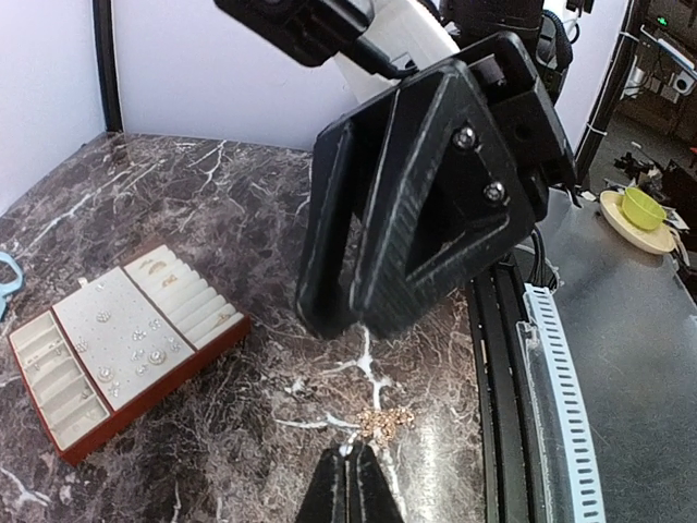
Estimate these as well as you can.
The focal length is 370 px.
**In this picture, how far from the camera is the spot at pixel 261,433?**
It's about 27.6 centimeters away.

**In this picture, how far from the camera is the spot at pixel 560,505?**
It's about 23.7 centimeters away.

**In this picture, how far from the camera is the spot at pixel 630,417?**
It's about 30.1 centimeters away.

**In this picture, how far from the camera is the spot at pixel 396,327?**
It's about 8.9 centimeters away.

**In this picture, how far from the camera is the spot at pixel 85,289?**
It's about 32.5 centimeters away.

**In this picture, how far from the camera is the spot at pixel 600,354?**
It's about 36.8 centimeters away.

